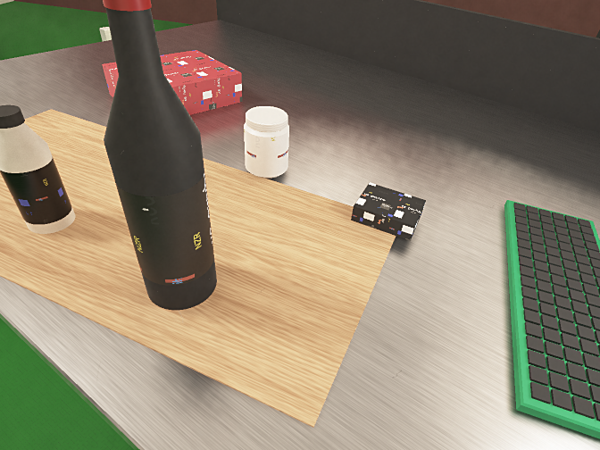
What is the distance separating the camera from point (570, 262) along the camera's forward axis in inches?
19.71

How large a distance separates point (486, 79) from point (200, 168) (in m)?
0.897

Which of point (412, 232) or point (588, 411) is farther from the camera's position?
point (412, 232)

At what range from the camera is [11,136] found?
0.436m

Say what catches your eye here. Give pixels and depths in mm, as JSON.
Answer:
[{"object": "jar", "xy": [266, 141], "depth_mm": 588}, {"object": "box", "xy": [388, 211], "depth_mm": 542}, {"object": "bottle", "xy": [157, 166], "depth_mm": 316}]

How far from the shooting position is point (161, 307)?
430 millimetres

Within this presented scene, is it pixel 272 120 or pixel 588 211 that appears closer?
pixel 272 120

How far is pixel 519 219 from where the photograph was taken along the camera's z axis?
568 millimetres

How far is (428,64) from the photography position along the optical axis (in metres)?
1.042

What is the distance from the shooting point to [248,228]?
1.769 feet

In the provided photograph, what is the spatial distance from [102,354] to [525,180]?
70.0 cm

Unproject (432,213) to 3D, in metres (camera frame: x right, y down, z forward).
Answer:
(0.205, -0.017, 0.594)

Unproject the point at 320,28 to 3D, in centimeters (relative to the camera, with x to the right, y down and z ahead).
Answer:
(6.4, -59.6, 118.1)

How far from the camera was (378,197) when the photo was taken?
566 millimetres

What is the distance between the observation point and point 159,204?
0.339 meters

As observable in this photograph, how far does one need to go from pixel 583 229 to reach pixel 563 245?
6.4 centimetres

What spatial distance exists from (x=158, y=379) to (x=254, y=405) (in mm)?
93
